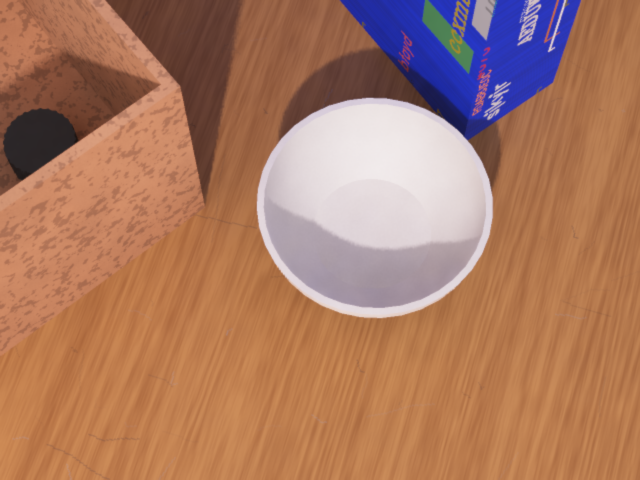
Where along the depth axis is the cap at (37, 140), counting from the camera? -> 61.6 cm
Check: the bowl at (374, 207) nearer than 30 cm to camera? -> No
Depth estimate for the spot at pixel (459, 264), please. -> 59.0 cm
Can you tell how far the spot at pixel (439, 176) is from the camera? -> 61.5 cm
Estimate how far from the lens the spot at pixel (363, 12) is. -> 64.8 cm
